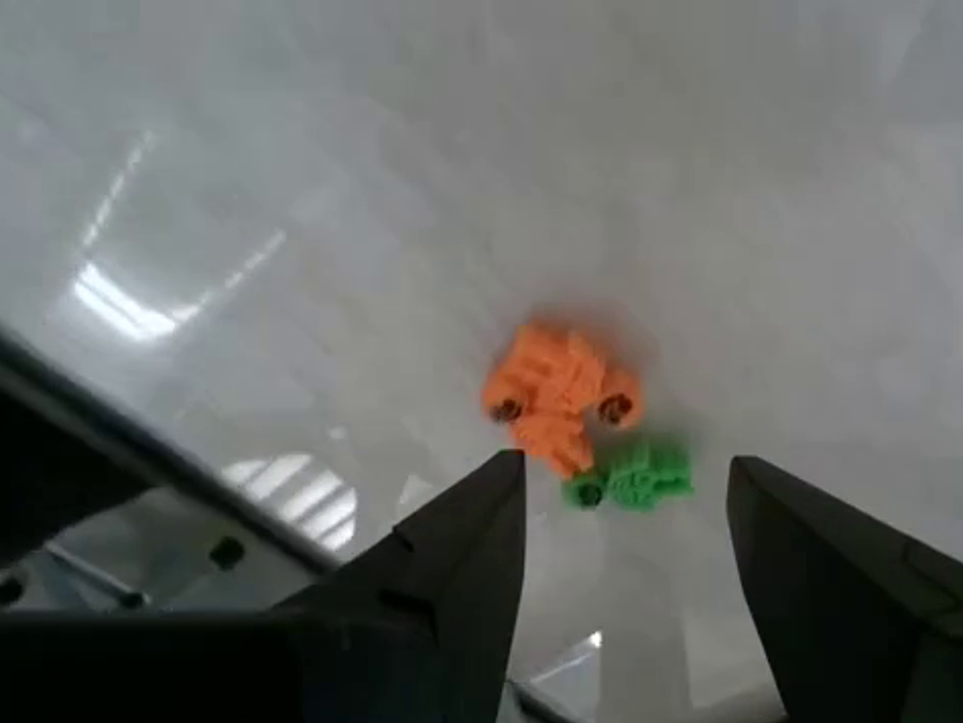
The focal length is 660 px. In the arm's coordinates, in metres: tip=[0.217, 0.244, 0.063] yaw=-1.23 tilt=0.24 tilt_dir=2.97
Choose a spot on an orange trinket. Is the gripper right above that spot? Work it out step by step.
Orange trinket: at (555, 395)
Going straight down, the gripper lands at: (636, 337)
Offset right in the image: about -0.018 m
Offset up in the image: about -0.015 m
Image right, in the arm's axes = (cos(yaw), sin(yaw)) = (cos(-1.23), sin(-1.23)) = (0.334, -0.942)
Image up, in the arm's axes = (-sin(yaw), cos(yaw)) = (0.942, 0.334)
Move = offset right * image right + offset up * image up = -0.018 * (0.334, -0.942) + (-0.015) * (0.942, 0.334) = (-0.020, 0.012) m
New position = tip + move = (0.217, 0.244) + (-0.020, 0.012) = (0.197, 0.256) m
Distance to move = sqrt((-0.020)^2 + 0.012^2) = 0.023 m
Lined up (within 0.02 m)? 0.023 >= 0.02, so no
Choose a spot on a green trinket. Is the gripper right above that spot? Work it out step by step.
Green trinket: at (632, 482)
Going straight down, the gripper lands at: (636, 337)
Offset right in the image: about 0.002 m
Offset up in the image: about -0.040 m
Image right, in the arm's axes = (cos(yaw), sin(yaw)) = (cos(-1.23), sin(-1.23)) = (0.334, -0.942)
Image up, in the arm's axes = (-sin(yaw), cos(yaw)) = (0.942, 0.334)
Move = offset right * image right + offset up * image up = 0.002 * (0.334, -0.942) + (-0.040) * (0.942, 0.334) = (-0.037, -0.015) m
New position = tip + move = (0.217, 0.244) + (-0.037, -0.015) = (0.180, 0.229) m
Distance to move = sqrt((-0.037)^2 + (-0.015)^2) = 0.040 m
Lined up (within 0.02 m)? 0.040 >= 0.02, so no
